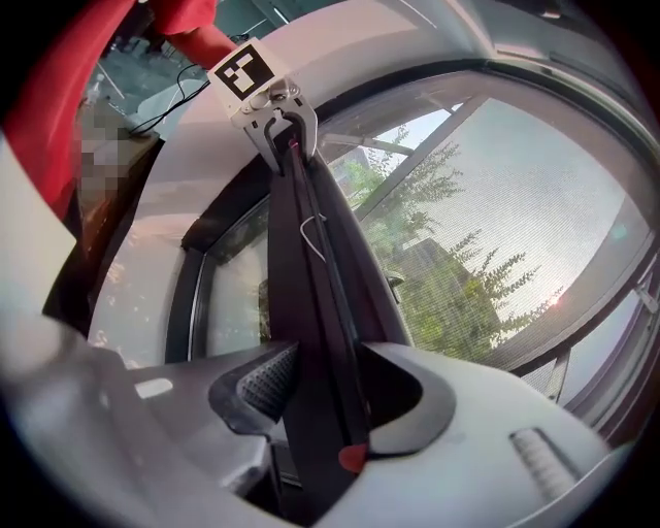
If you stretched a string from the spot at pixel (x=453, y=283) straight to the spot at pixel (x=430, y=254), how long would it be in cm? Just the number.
10.0
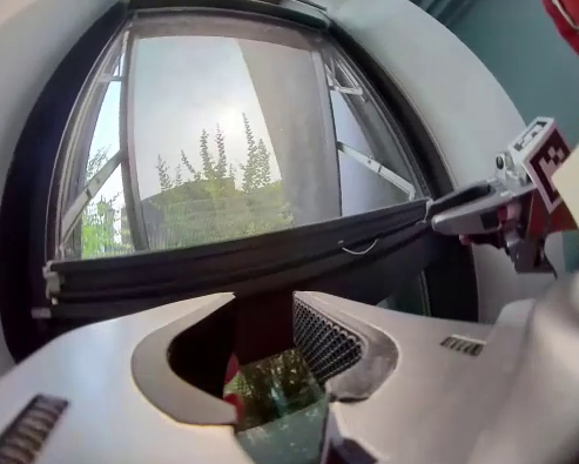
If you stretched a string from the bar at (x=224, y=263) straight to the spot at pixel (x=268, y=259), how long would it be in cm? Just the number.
4.4
